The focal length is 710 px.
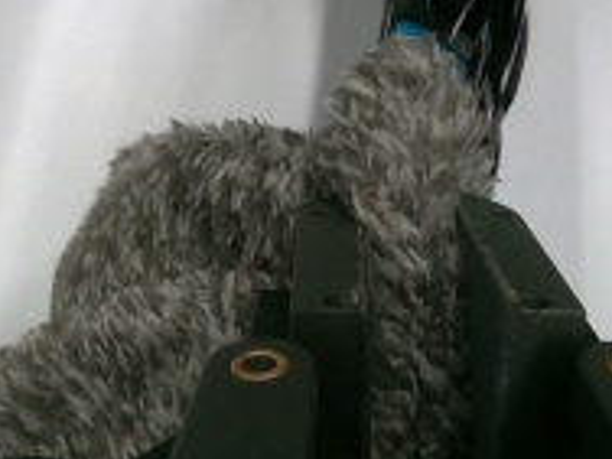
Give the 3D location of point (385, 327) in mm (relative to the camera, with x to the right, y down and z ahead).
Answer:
(10, 12, 87)

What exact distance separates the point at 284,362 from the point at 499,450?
0.026 meters

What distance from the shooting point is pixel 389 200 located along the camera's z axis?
90mm

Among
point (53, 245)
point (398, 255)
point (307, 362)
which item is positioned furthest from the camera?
point (53, 245)

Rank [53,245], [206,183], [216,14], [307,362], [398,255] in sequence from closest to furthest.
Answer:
[307,362] < [398,255] < [206,183] < [53,245] < [216,14]

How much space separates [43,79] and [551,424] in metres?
0.180

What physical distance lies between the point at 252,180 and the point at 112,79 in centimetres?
11.7

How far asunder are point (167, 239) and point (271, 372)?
5.0 centimetres

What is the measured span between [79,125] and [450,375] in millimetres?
150

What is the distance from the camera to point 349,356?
0.240 ft

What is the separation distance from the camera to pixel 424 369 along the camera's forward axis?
8.6 centimetres

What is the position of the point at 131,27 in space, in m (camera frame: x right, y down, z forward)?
(-0.052, -0.061, 0.213)

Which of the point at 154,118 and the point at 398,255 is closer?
the point at 398,255

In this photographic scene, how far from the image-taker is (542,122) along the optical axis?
0.200 metres

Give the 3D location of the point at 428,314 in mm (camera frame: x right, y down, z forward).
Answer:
(15, 11, 88)

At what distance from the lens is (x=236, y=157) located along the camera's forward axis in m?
0.112

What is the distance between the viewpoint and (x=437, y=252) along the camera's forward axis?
91mm

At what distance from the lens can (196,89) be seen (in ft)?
0.675

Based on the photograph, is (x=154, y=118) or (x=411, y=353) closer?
(x=411, y=353)

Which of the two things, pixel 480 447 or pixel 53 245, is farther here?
pixel 53 245

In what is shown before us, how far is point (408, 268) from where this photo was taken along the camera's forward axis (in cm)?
8.9

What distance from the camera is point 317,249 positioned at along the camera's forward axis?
8.5cm
